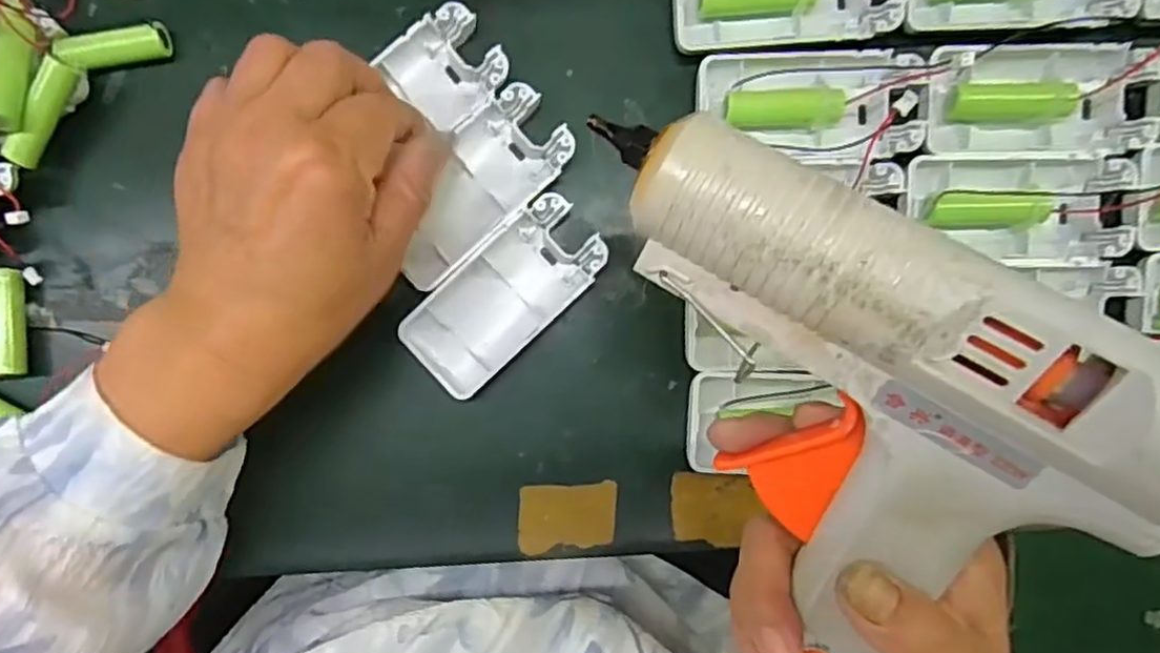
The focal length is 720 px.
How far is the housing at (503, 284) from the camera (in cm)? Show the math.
Endpoints: (438, 382), (598, 234)
Actual size ~ 9.9 cm
Apparent size = sqrt((598 - 438)**2 + (382 - 234)**2) = 218 px
Depth = focal length * actual size / apparent size = 720 * 9.9 / 218 = 32.7 cm
